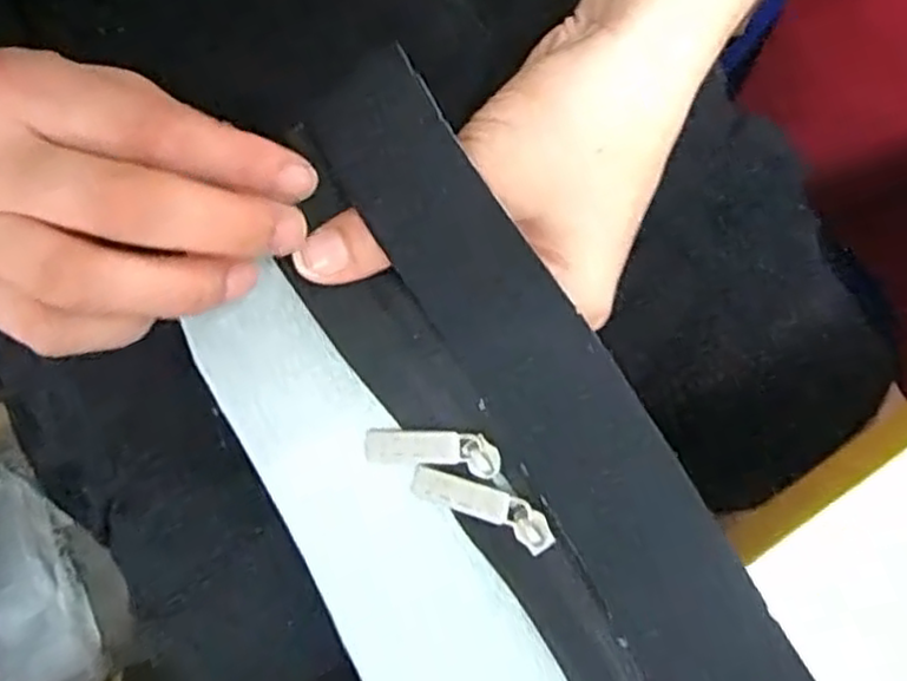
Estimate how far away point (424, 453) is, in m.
0.245
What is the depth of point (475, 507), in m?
0.238
